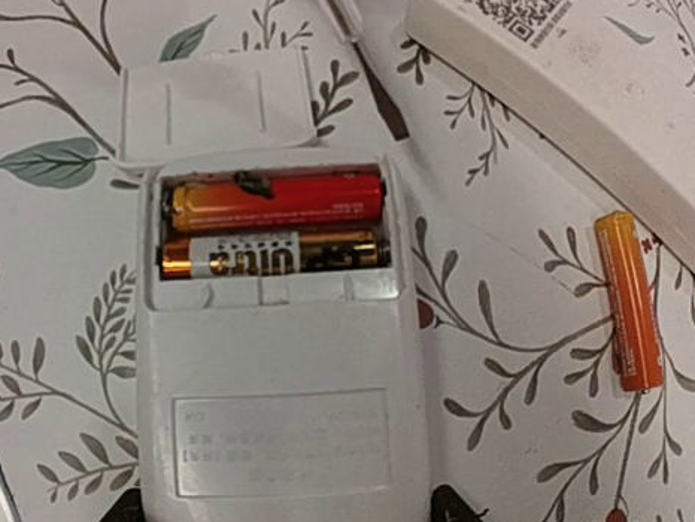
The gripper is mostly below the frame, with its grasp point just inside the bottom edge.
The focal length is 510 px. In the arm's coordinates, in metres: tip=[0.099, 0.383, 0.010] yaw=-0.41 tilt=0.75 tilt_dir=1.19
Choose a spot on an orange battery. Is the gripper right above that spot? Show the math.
Orange battery: at (634, 319)
Spot straight below the gripper: (290, 514)
Error right in the picture ≈ 0.081 m
Error up in the picture ≈ 0.035 m
Picture right, in the arm's axes = (cos(yaw), sin(yaw)) = (cos(-0.41), sin(-0.41)) = (0.917, -0.399)
Picture up, in the arm's axes = (-sin(yaw), cos(yaw)) = (0.399, 0.917)
Move = error right × picture right + error up × picture up = 0.081 × (0.917, -0.399) + 0.035 × (0.399, 0.917) = (0.088, 0.000) m
Goal = tip + move = (0.099, 0.383) + (0.088, 0.000) = (0.187, 0.383) m
Distance to move = √(0.088² + 0.000²) = 0.088 m
Lined up (within 0.02 m)? 0.088 ≥ 0.02, so no
